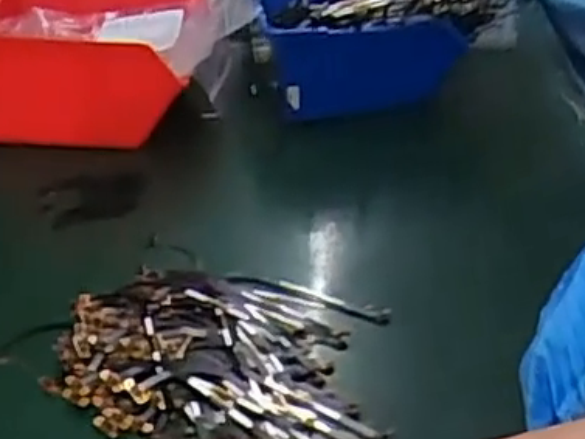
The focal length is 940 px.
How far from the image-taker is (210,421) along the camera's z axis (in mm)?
329

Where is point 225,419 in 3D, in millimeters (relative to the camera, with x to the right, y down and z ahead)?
(-23, 69, 328)

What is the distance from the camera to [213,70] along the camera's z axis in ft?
1.66

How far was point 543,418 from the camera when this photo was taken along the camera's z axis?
26.1 cm

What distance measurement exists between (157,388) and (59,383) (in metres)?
0.04

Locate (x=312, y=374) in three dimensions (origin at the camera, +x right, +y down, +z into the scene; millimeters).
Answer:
(7, 58, 351)

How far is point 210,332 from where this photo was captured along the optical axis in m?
0.37

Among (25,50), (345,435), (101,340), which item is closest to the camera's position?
(345,435)

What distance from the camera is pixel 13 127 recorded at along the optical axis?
0.50 m

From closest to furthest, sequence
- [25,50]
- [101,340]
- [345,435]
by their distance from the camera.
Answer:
[345,435] → [101,340] → [25,50]

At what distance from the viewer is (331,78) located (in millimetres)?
524

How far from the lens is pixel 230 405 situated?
1.089ft

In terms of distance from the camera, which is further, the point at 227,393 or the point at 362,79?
the point at 362,79

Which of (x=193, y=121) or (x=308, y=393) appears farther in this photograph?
(x=193, y=121)

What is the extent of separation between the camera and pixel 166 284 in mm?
394

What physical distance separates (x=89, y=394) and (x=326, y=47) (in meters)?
0.25

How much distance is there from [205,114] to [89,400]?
0.803 feet

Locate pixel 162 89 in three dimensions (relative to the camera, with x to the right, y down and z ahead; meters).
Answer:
(-0.068, -0.068, 0.487)

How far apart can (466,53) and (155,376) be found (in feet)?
0.92

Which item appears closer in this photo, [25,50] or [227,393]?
[227,393]

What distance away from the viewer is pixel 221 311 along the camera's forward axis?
378mm

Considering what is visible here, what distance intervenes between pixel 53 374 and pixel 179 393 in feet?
0.16

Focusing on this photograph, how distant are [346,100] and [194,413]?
25.4 cm
